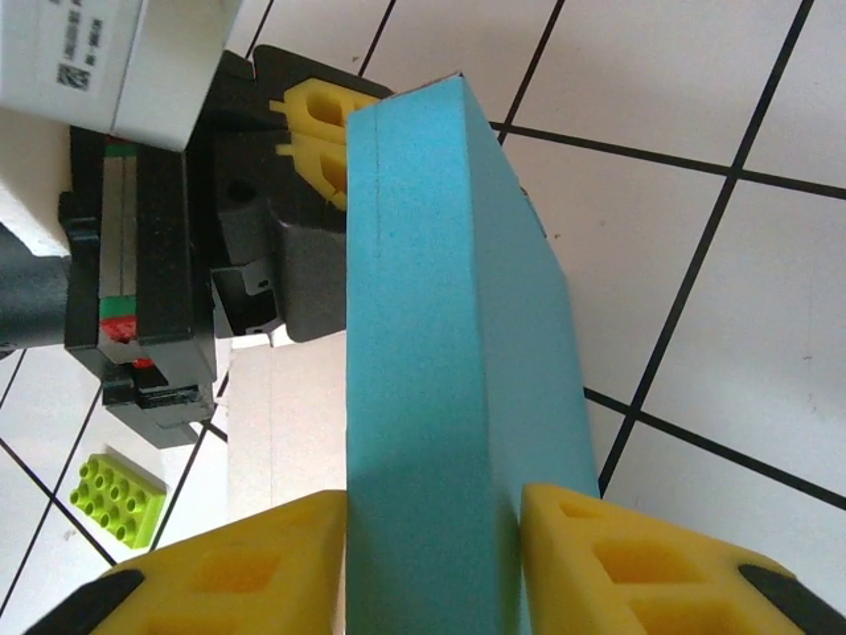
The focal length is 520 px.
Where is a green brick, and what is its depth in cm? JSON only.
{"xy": [122, 502], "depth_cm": 29.7}
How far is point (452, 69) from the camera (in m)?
0.27
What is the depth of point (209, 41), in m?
0.08
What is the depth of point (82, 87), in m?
0.07
